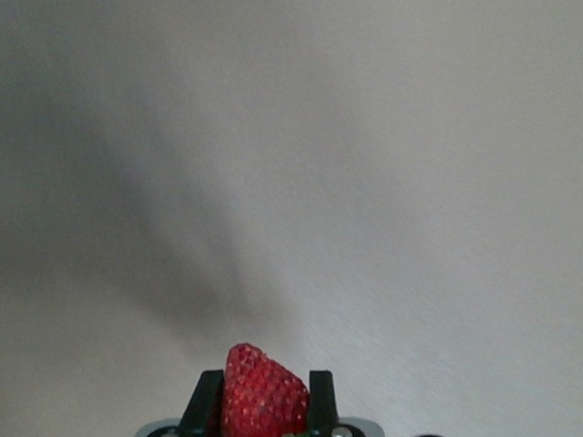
Prompt: How much distance separates the camera from the red strawberry @ 263,410, in cm? Leave out the unit.
Response: 14.3

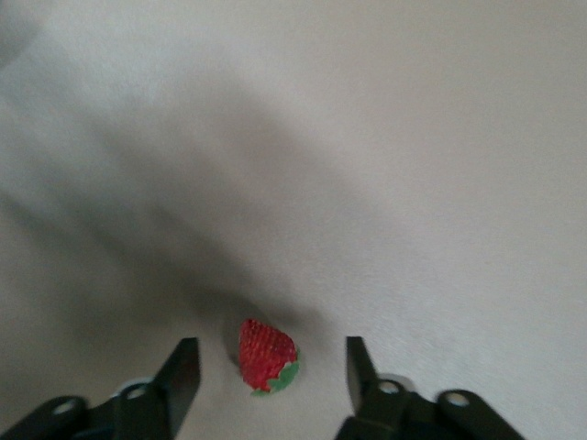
Prompt: How much distance separates the camera from the small red strawberry @ 267,357, in cm? Leave out the unit.
Response: 17.7

